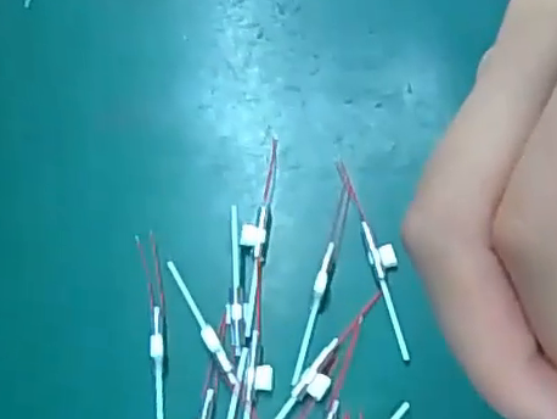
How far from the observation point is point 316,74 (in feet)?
1.153

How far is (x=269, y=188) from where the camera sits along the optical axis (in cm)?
32.8

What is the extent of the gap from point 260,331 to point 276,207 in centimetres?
5.6

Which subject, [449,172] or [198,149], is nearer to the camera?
[449,172]

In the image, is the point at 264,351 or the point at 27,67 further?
the point at 27,67

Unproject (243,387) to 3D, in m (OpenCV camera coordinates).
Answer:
(-0.013, 0.068, 0.285)

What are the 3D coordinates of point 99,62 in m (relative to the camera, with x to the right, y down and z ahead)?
(-0.086, -0.071, 0.366)

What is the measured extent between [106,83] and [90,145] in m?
0.033

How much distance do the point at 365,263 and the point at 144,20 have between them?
0.171m

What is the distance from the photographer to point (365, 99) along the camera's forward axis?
0.342 m

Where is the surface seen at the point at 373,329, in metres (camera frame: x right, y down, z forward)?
(0.038, 0.048, 0.293)

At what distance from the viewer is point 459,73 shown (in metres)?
0.343

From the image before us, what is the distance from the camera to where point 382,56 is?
354mm

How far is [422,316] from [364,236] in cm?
4.0

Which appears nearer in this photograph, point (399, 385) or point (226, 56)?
point (399, 385)

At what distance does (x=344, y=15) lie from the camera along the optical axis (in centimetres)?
36.6

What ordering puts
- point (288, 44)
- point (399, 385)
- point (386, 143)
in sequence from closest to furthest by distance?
1. point (399, 385)
2. point (386, 143)
3. point (288, 44)

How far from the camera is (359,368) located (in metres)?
0.285

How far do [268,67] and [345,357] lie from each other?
146 mm

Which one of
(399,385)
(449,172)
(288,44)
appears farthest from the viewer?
(288,44)

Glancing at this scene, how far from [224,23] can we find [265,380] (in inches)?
7.04

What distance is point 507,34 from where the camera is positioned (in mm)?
126

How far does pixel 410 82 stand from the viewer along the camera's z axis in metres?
0.343
